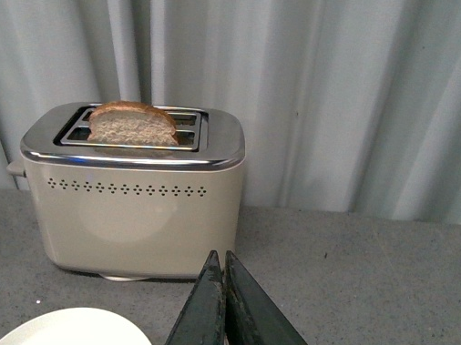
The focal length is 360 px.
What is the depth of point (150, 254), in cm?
42.5
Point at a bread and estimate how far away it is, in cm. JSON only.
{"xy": [121, 122], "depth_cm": 37.9}
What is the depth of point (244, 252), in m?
0.51
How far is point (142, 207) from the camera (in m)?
0.39
